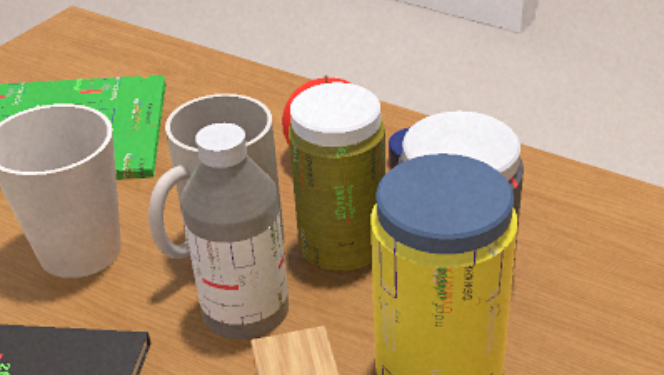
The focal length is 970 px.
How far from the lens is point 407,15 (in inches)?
92.24

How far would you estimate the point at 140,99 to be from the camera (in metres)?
0.914

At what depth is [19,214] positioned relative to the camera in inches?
27.63

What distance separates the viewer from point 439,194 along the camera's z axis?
55.5 centimetres

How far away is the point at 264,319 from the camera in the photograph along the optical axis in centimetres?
67.2

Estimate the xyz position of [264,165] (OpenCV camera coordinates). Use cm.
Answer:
(-4.6, -1.5, 69.2)

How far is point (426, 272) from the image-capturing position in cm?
53.9

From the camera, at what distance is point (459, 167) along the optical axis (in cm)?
57.4

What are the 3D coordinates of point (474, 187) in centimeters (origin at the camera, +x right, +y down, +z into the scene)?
(8.3, 0.0, 55.8)

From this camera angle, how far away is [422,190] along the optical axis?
55.8cm

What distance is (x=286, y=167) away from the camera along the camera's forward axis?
2.742 ft
